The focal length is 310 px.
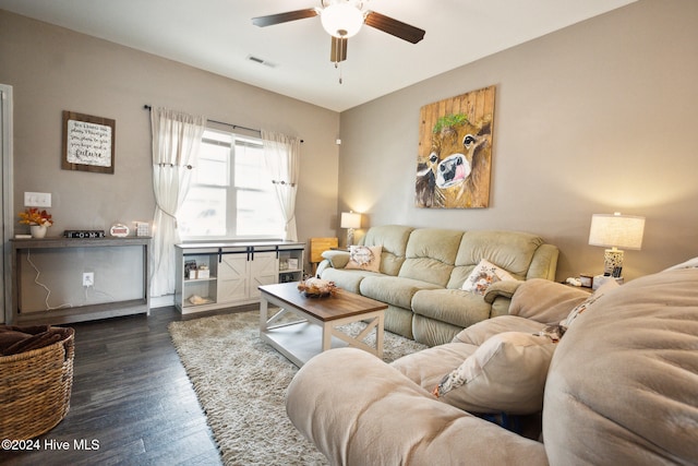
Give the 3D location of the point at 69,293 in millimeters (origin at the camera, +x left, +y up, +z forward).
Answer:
(2878, -617, 3158)

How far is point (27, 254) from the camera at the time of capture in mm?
2961

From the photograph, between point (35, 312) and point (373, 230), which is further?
point (373, 230)

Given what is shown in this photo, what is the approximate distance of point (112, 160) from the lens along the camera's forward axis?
3.35m

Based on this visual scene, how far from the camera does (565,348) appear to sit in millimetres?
609

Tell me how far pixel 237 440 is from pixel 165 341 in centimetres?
159

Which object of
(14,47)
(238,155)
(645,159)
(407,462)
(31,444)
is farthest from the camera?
(238,155)

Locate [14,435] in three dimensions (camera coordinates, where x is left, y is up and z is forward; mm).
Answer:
(1612, -978, 1480)

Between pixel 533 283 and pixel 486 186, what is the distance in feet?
5.01

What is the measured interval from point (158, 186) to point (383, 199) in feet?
9.52

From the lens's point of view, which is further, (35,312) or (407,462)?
(35,312)

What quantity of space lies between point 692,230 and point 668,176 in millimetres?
430

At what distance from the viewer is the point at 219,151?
13.5 ft

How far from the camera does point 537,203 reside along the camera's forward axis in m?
3.02

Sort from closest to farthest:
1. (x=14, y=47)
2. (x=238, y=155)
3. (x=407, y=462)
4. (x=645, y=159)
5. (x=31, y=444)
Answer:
(x=407, y=462)
(x=31, y=444)
(x=645, y=159)
(x=14, y=47)
(x=238, y=155)

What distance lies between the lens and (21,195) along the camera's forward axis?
293 cm

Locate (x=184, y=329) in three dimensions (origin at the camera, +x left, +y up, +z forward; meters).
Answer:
(1.60, -0.93, 2.99)

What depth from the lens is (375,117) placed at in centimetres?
465

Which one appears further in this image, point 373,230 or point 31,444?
point 373,230

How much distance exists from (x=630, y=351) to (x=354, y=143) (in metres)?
4.82

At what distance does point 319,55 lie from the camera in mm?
3373

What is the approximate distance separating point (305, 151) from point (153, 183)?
219 cm

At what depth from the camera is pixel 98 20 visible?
2918 mm
